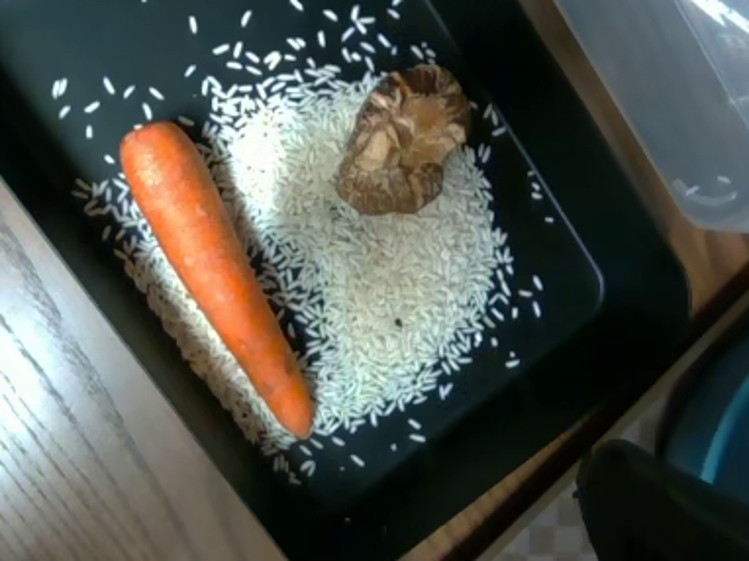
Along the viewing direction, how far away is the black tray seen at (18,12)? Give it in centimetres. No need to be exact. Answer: 25 cm
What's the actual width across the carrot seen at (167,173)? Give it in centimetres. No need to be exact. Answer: 2 cm
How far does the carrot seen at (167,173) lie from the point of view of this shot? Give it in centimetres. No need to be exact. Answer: 23 cm
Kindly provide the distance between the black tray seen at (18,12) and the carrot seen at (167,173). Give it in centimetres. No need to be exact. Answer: 9 cm
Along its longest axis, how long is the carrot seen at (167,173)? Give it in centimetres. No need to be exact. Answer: 13 cm
